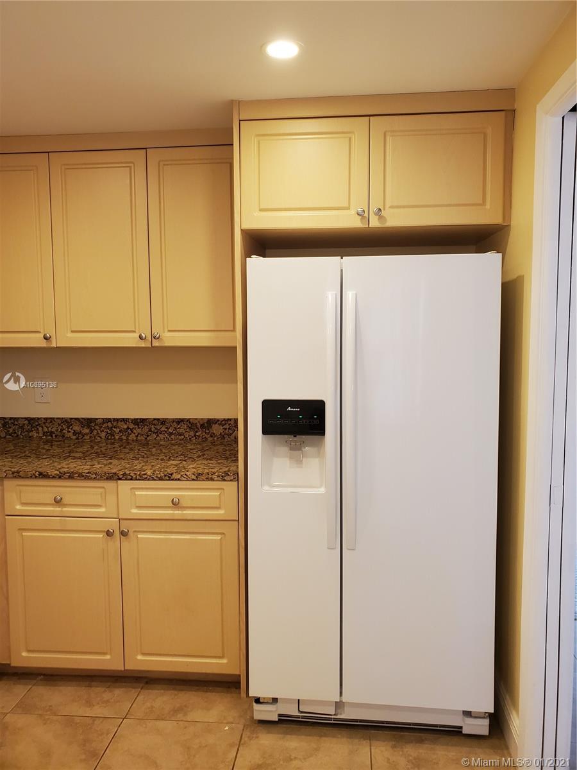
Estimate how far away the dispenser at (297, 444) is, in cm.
204.8
